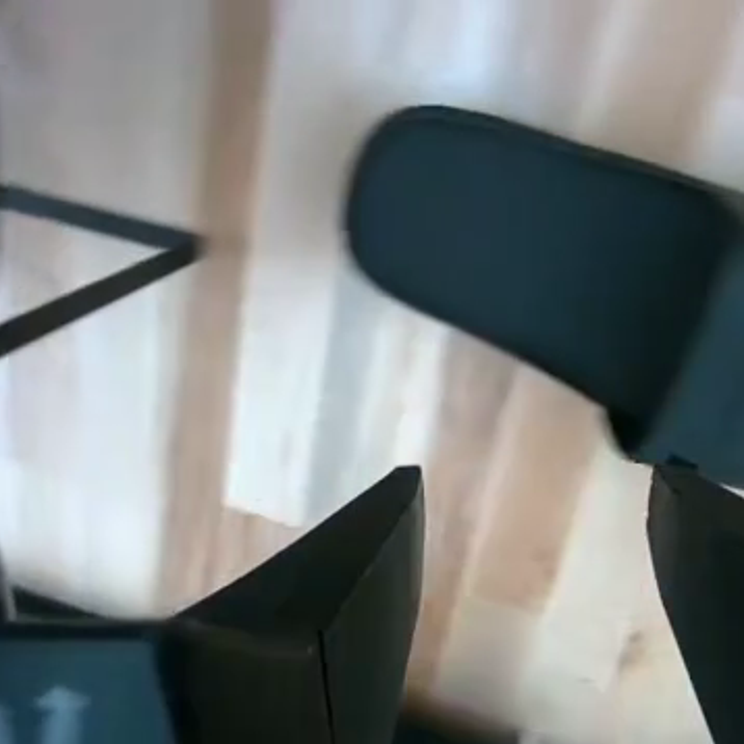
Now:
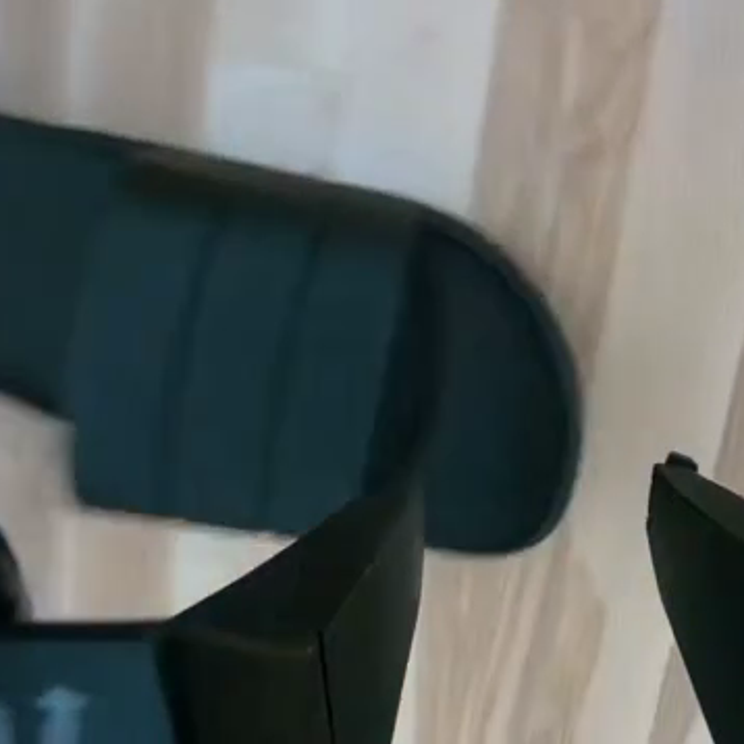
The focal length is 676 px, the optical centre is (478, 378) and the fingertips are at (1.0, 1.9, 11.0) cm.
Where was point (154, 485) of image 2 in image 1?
[713, 454]
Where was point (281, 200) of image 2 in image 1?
out of view
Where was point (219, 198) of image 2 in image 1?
out of view
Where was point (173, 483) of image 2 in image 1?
[728, 455]
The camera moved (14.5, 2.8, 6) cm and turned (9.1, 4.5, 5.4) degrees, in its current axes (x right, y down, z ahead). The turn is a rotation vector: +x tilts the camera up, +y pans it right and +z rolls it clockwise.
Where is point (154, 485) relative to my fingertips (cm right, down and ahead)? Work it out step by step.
In image 1: (713, 454)
Lens distortion: small
Corrected for the turn = (713, 454) rotated by (-9.1, -4.5, -5.4) degrees = (672, 542)
Shift in x = 672 − 154 = 518 px
Pixels from centre = 672 − 478 = 194 px
Depth = (focal length × move right − pixels from centre × move ahead) / shift = (676 × 14.5 − 194 × 6) / 518 = (9802 − 1164) / 518 = 8638 / 518 = 16.7 cm
Right of the camera = (x − centre x) × depth / focal length = (154 − 478) × 16.7 / 676 = -8.0 cm
Down from the camera = (y − centre y) × depth / focal length = (485 − 378) × 16.7 / 676 = 2.6 cm
From the fingertips = (right, down, depth) − fingertips = (-8.0, 2.6, 16.7) − (1.0, 1.9, 11.0) = (-9.0, 0.7, 5.7) cm
Would closing now pinch that exact spot? no
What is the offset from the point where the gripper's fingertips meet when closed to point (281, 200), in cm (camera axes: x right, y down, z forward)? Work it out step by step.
In image 1: out of view, so can't triangulate
Depth ≈ 17.5 cm
Right of the camera = (x − centre x) × depth / focal length = (281 − 478) × 17.5 / 676 = -5.1 cm
Down from the camera = (y − centre y) × depth / focal length = (200 − 378) × 17.5 / 676 = -4.6 cm
From the fingertips = (right, down, depth) − fingertips = (-5.1, -4.6, 17.5) − (1.0, 1.9, 11.0) = (-6.1, -6.5, 6.5) cm
Would closing now pinch that exact spot? no
